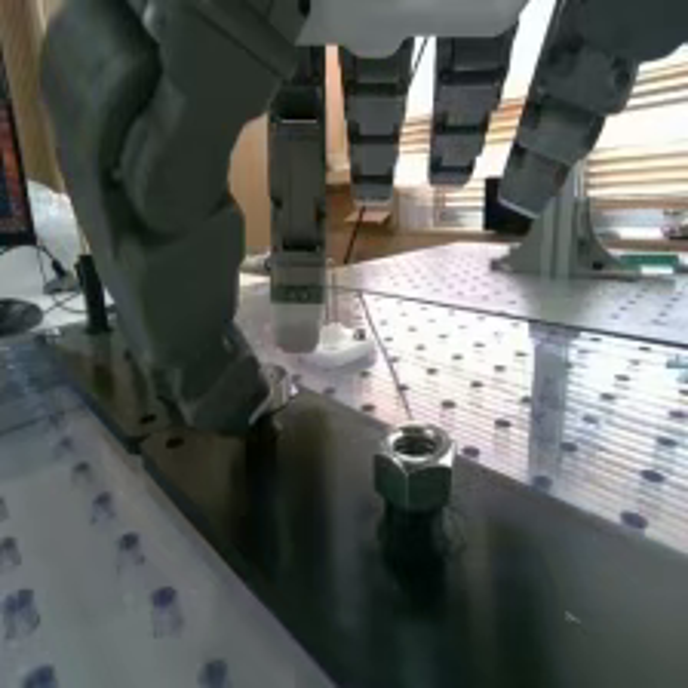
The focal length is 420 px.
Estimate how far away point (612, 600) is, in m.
0.086
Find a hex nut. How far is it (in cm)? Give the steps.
Location: (413, 465)
Edges: (376, 468), (449, 468)
Size in pixels = 449 − 376 = 73 px
Actual size ≈ 1.7 cm
Distance = focal length × actual size ÷ size in pixels = 420 × 1.7 ÷ 73 = 9.8 cm
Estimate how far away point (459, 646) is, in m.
0.079
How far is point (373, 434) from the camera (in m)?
0.148
